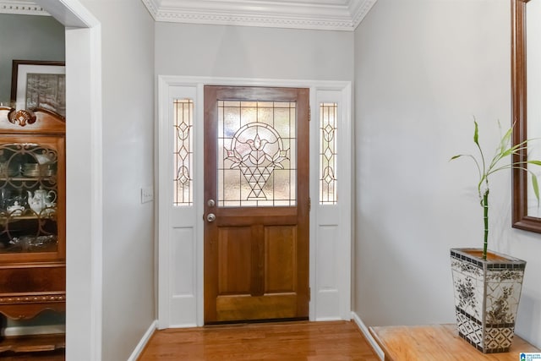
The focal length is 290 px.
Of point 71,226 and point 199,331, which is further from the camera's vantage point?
point 199,331

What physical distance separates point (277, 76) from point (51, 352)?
2.79 meters

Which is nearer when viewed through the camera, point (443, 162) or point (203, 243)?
point (443, 162)

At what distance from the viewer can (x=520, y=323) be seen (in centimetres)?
105

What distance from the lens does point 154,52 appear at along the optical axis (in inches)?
97.9

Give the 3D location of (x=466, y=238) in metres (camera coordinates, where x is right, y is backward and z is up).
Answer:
(0.89, -1.32, -0.26)

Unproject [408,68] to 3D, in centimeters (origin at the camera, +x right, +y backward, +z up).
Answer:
(85, -178, 68)

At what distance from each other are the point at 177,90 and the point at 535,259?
256cm

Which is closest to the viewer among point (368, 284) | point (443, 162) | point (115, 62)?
point (443, 162)

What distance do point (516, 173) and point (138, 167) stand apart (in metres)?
2.17

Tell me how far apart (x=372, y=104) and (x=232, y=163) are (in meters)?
1.27

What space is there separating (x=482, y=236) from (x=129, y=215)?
6.60 feet

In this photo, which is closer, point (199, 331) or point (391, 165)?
point (391, 165)

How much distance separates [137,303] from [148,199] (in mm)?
782

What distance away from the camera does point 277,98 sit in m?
2.62

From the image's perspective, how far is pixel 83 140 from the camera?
1503 mm

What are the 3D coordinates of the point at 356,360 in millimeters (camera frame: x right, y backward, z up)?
(629, -2131, -1321)

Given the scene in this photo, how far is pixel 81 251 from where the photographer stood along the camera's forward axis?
1.51 m

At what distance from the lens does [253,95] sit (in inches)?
102

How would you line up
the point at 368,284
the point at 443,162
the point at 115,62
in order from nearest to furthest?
1. the point at 443,162
2. the point at 115,62
3. the point at 368,284

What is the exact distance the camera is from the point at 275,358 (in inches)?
84.6

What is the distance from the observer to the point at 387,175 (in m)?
2.05

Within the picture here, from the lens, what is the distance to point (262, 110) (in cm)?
263
